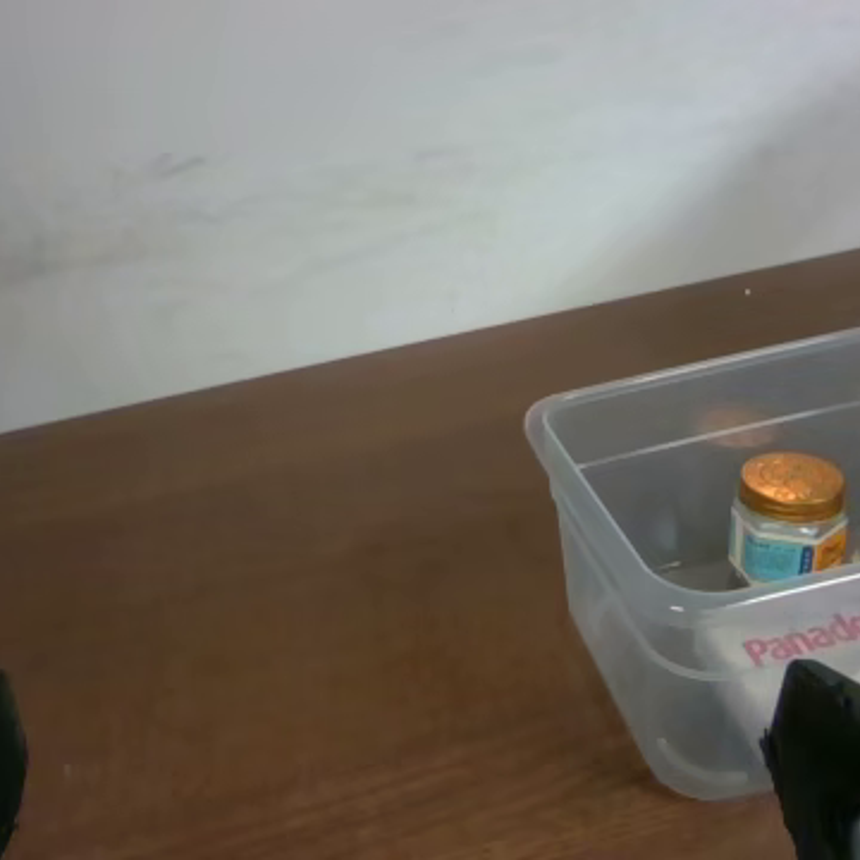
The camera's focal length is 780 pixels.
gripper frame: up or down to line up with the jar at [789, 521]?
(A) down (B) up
A
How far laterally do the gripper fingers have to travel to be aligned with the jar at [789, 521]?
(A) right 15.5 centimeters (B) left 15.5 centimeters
A
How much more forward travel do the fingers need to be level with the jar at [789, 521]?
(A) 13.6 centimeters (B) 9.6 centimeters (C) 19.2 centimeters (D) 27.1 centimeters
C
